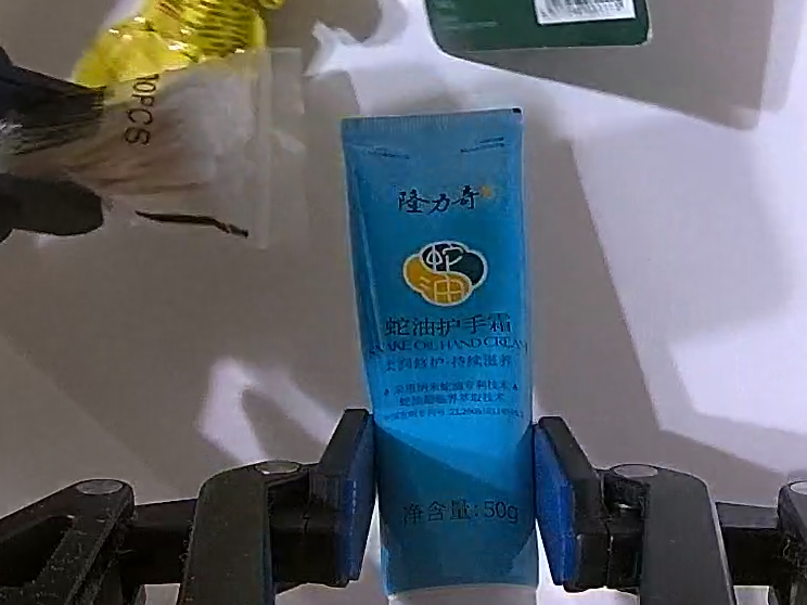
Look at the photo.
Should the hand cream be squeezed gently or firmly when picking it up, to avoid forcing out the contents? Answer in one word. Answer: Gently
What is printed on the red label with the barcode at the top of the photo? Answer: The item with the barcode at the top is dark green, not red, and only its barcode on a white patch is plain to see.
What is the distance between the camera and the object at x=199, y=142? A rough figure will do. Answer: ~19 centimeters
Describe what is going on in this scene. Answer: A gripper with two dark jaws is positioned around a tube of hand cream on a pale surface. Nearby are a clear plastic packet holding something bristly, a shiny yellow wrapped item and part of a dark green item. Shadows fall across the surface.
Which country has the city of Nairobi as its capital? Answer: Kenya
